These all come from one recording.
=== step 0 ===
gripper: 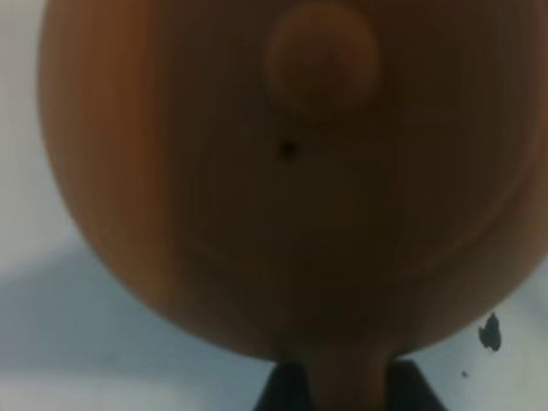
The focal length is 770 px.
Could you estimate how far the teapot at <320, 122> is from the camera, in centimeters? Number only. 14.8
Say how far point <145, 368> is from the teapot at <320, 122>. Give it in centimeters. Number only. 8.1
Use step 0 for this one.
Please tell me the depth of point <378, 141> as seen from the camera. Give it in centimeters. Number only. 14.7
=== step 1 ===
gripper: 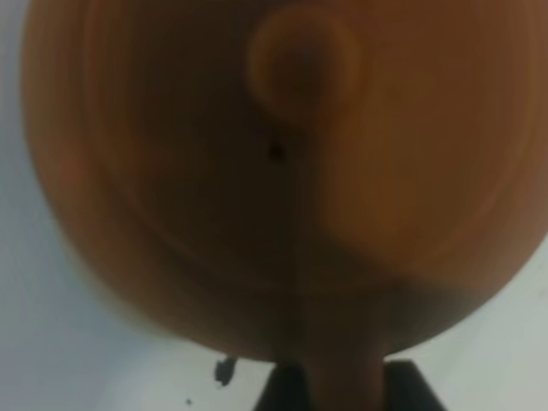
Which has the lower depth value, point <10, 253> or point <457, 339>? point <10, 253>
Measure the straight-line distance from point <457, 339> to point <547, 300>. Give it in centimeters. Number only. 6.0
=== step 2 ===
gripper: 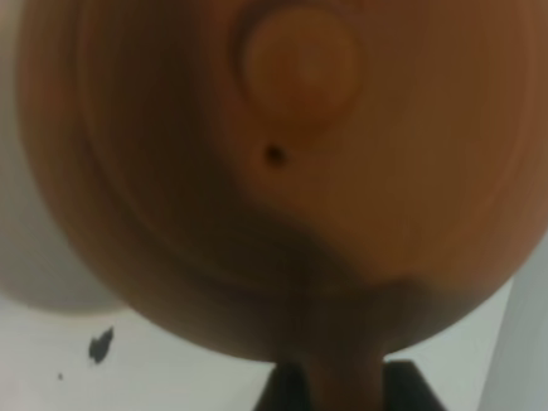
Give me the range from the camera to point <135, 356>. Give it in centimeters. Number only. 24.8
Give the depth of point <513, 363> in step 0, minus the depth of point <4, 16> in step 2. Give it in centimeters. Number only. 6.2
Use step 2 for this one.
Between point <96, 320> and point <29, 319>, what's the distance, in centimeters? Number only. 2.2
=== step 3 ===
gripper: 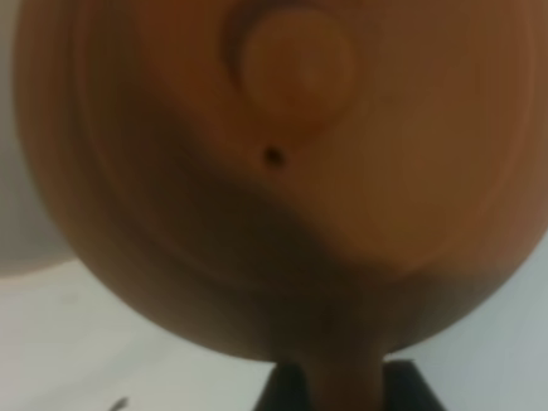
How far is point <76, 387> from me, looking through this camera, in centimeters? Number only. 27.6
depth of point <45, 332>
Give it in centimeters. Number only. 25.1
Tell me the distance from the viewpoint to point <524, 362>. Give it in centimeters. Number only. 47.1
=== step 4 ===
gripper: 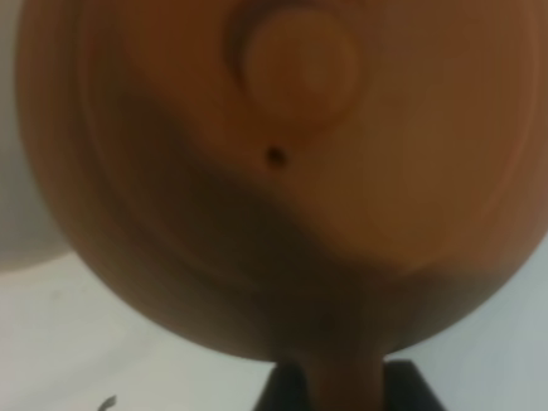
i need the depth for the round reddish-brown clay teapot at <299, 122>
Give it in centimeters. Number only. 14.7
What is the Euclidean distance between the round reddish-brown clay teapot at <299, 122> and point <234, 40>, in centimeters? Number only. 2.0
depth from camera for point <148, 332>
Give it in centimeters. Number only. 29.5
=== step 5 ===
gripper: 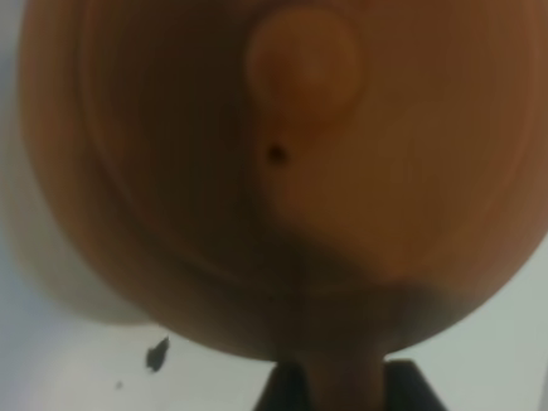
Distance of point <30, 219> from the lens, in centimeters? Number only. 19.8
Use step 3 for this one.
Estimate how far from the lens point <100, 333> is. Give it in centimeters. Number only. 27.0
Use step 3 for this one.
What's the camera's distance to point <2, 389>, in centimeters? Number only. 25.0
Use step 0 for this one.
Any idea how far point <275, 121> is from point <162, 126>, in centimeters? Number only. 2.1
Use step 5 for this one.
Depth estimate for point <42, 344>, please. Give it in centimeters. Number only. 21.6
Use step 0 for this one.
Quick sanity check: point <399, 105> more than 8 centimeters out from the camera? yes
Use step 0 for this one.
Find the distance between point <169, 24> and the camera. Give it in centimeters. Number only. 14.7
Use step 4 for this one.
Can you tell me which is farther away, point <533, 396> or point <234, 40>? point <533, 396>
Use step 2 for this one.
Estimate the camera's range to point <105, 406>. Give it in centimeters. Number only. 24.9
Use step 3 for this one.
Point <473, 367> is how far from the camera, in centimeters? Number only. 48.4
